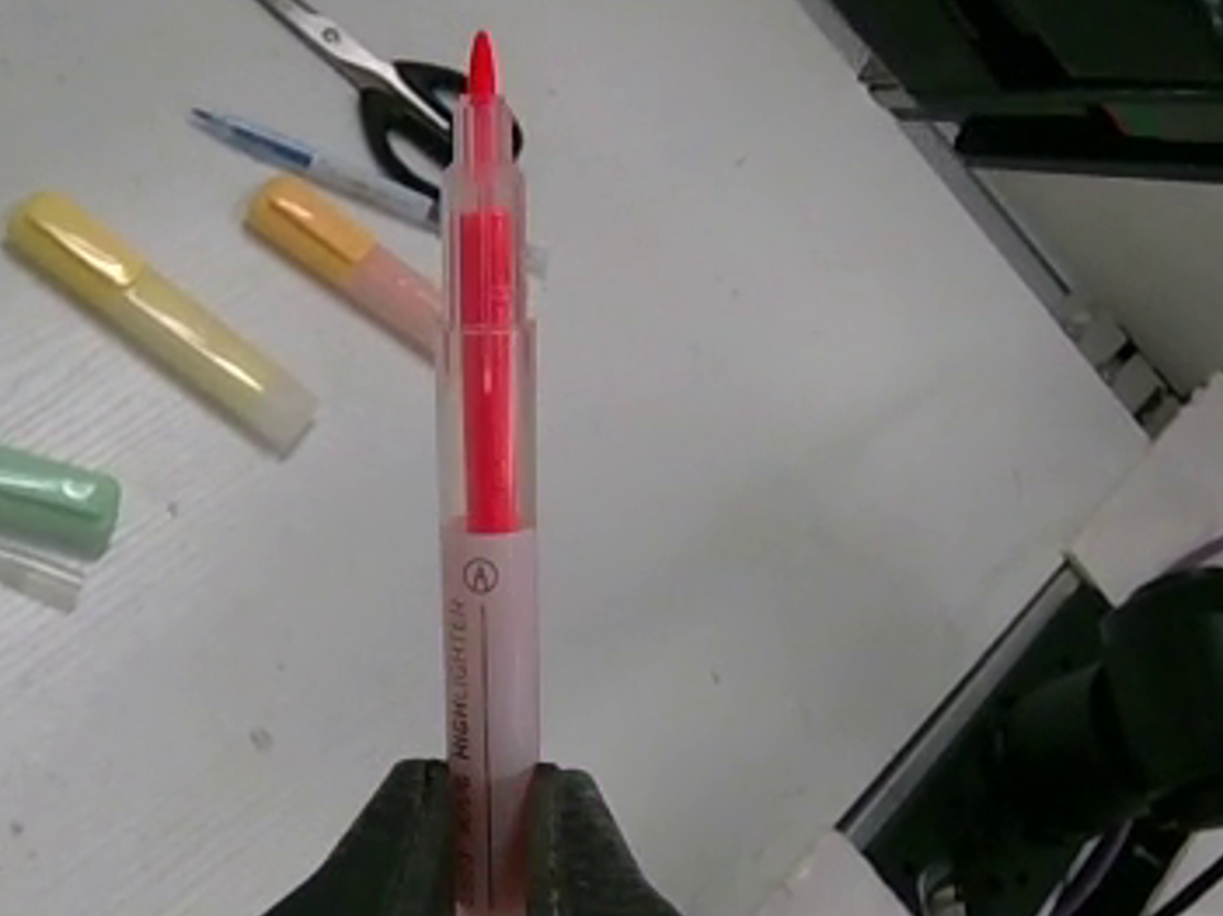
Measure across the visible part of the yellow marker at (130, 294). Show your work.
Actual span ≈ 11.7 cm
Edges: (18, 207), (304, 430)
Span in pixels = √((304 - 18)² + (430 - 207)²) = 363 px
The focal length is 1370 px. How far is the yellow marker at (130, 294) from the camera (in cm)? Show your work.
Distance = focal length · actual span / span in pixels = 1370 · 11.7 / 363 = 44.2 cm
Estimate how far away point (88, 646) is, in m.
0.423
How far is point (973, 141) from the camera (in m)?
0.173
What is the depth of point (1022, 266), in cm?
71.7
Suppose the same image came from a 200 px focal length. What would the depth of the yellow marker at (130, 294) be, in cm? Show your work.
Distance = focal length · actual span / span in pixels = 200 · 11.7 / 363 = 6.4 cm
